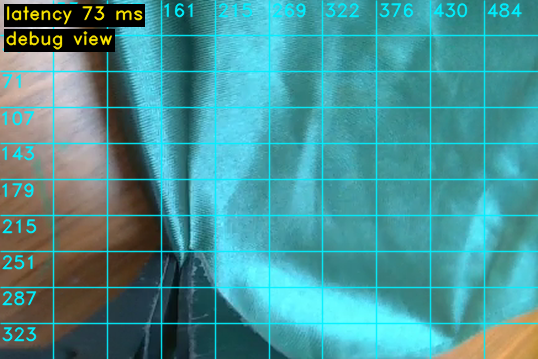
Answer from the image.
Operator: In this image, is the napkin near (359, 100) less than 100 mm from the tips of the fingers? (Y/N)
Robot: Y
